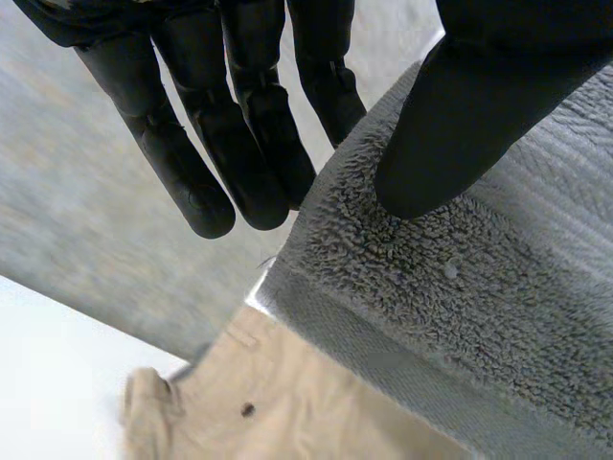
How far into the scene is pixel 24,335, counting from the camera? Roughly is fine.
The depth is 19 in.
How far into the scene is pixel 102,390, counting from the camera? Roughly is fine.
The depth is 19 in.
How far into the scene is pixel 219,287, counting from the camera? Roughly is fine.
The depth is 27 in.
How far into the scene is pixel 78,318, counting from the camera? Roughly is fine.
The depth is 23 in.
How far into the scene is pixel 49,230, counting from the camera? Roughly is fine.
The depth is 22 in.
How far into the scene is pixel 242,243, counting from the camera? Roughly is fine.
The depth is 27 in.
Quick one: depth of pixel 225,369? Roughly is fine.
Approximately 19 in.
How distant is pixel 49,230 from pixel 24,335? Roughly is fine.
~6 in
